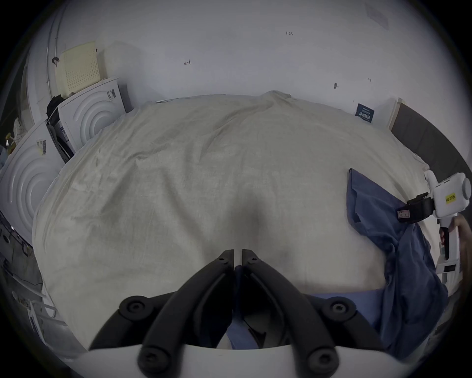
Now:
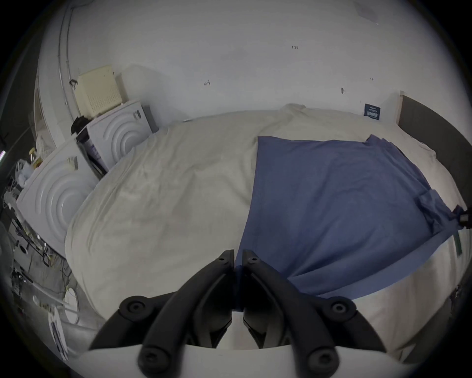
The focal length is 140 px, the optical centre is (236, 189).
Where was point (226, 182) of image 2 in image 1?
[163, 176]
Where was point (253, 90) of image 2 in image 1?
[235, 74]
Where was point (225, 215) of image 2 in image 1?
[150, 222]
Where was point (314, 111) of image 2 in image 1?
[300, 102]
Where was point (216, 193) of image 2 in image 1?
[148, 190]
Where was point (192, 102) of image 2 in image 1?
[169, 83]
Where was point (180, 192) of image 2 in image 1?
[115, 186]
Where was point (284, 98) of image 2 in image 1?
[269, 85]
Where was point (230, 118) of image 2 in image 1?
[203, 101]
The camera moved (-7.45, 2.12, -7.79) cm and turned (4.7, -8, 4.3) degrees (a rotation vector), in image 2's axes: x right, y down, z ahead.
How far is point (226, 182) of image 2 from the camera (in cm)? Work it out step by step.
Match in image 1: (163, 176)
Lens distortion: too large to triangulate
Estimated depth ≈ 32.6 cm
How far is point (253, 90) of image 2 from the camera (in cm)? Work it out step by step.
Match in image 1: (235, 74)
Lens distortion: too large to triangulate
Estimated depth ≈ 81.7 cm
